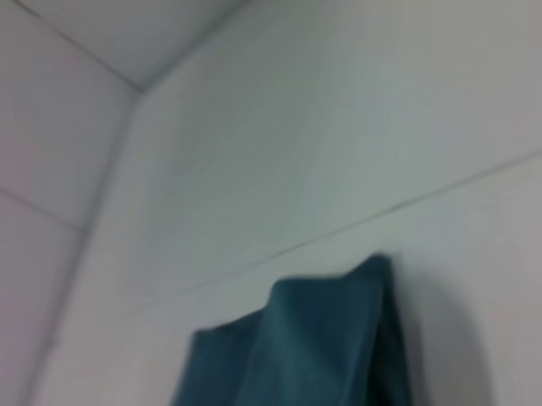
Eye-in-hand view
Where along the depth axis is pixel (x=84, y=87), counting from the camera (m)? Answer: roughly 1.08 metres
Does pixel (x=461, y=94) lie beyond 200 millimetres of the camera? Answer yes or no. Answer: yes
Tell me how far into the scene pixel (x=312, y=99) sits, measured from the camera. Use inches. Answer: roughly 24 inches
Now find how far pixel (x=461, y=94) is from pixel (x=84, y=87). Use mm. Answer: roughly 868 millimetres
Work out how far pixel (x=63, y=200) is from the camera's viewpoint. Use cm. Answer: roughly 99 centimetres
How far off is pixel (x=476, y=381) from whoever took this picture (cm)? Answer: roughly 31 centimetres
